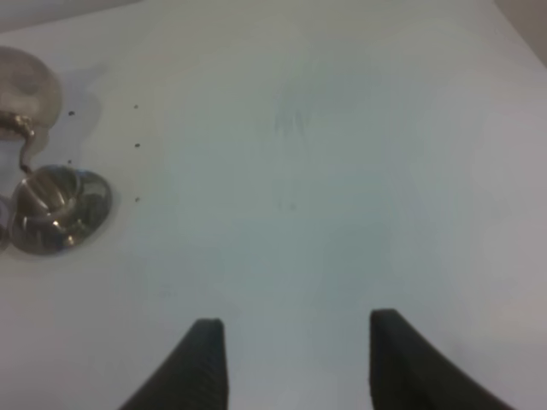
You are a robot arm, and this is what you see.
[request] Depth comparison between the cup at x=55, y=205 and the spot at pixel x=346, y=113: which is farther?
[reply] The spot at pixel x=346, y=113
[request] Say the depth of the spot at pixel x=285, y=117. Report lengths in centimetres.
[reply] 38.7 centimetres
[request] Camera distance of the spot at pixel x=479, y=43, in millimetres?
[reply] 417 millimetres
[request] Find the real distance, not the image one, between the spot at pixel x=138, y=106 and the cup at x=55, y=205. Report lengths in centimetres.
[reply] 11.9 centimetres
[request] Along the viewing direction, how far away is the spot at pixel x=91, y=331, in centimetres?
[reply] 29.2 centimetres
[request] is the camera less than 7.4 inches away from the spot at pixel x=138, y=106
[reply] Nope
